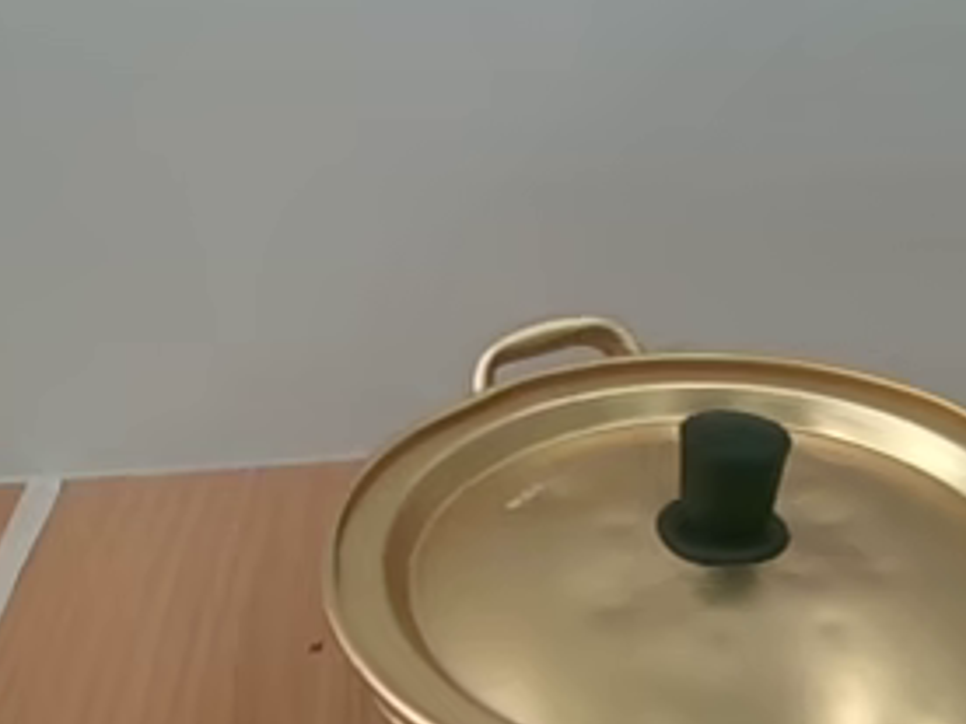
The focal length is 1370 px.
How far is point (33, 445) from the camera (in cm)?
48.1
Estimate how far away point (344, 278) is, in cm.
46.0
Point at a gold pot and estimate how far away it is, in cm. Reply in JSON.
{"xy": [803, 641], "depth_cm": 26.2}
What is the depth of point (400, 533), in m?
0.298
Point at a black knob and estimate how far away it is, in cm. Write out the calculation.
Location: (726, 519)
Edge pixels: (724, 410), (724, 564)
Size in the image = 564 - 410 = 154 px
Physical size ~ 3.2 cm
Depth = focal length * physical size / size in the image = 1370 * 3.2 / 154 = 28.5 cm
